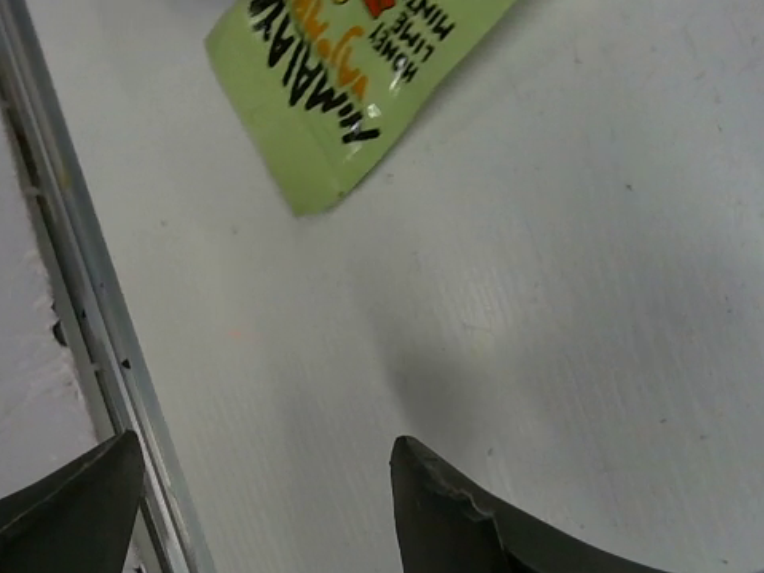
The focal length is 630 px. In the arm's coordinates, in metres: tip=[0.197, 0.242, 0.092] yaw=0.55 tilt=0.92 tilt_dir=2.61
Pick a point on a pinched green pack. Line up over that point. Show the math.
Pinched green pack: at (329, 71)
Going straight down, the gripper lands at: (393, 408)
Offset right in the image ≈ -0.021 m
Offset up in the image ≈ 0.111 m
Image right, in the arm's axes = (cos(yaw), sin(yaw)) = (cos(0.55), sin(0.55)) = (0.853, 0.523)
Image up, in the arm's axes = (-sin(yaw), cos(yaw)) = (-0.523, 0.853)
Move = offset right × image right + offset up × image up = -0.021 × (0.853, 0.523) + 0.111 × (-0.523, 0.853) = (-0.076, 0.084) m
New position = tip + move = (0.197, 0.242) + (-0.076, 0.084) = (0.121, 0.326) m
Distance to move = √((-0.076)² + 0.084²) = 0.113 m
Already lined up (within 0.02 m)? 0.113 ≥ 0.02, so no
